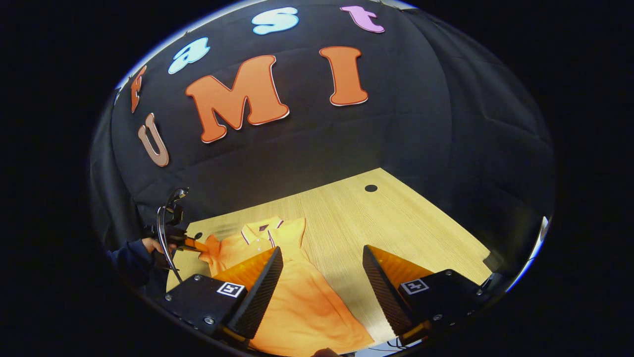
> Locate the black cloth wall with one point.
(346,148)
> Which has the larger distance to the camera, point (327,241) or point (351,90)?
point (351,90)
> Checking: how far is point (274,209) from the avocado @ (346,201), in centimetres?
I can't find the avocado in this picture.
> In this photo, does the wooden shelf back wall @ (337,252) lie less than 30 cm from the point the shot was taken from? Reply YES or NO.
I don't see the wooden shelf back wall anywhere in the frame.
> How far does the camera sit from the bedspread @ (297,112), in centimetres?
The camera can't see the bedspread from here.
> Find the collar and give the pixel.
(260,232)
